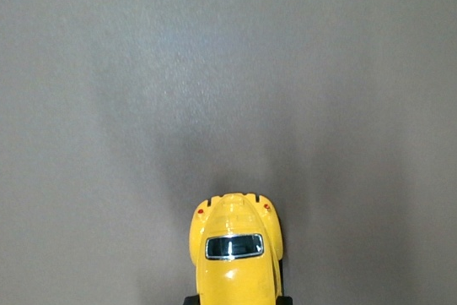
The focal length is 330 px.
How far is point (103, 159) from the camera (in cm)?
17.0
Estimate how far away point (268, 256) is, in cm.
15.2
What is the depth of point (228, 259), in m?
0.147
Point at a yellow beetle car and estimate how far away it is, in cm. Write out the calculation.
Location: (235, 231)
Opposite edges: (200, 295), (280, 287)
Apparent size = sqrt((280 - 200)^2 + (295 - 287)^2) = 80 px
True size ≈ 3.8 cm
Distance from the camera = focal length * true size / apparent size = 330 * 3.8 / 80 = 15.7 cm
